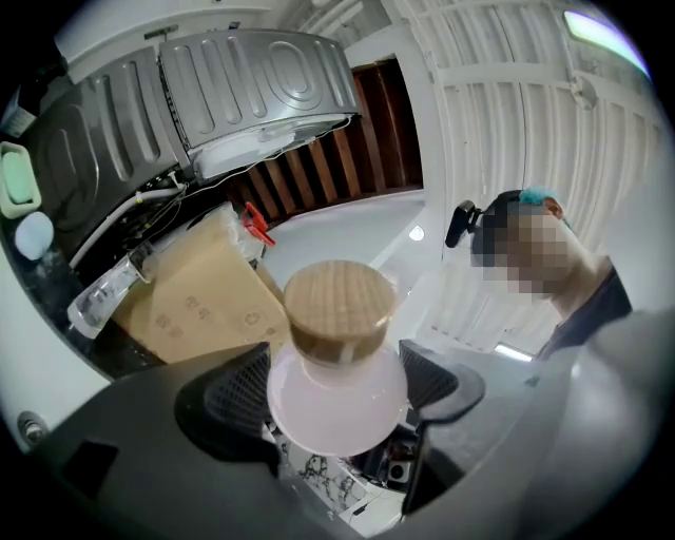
how far away is point (338,182) from the camera in this shot
I need it in centimetres. Digits only.
Answer: 162
Which lies at a shorter distance from the camera: point (235,182) or point (371,167)?
Answer: point (371,167)
I need to know if point (252,189) is closer than 90 cm to the camera. Yes or no?
Answer: no
Looking at this photo, what's the depth of point (454,284)? I need it in centimetres. Digits only.
Answer: 191
Depth to point (277,174), please. I need it in centimetres. Digits only.
Answer: 163
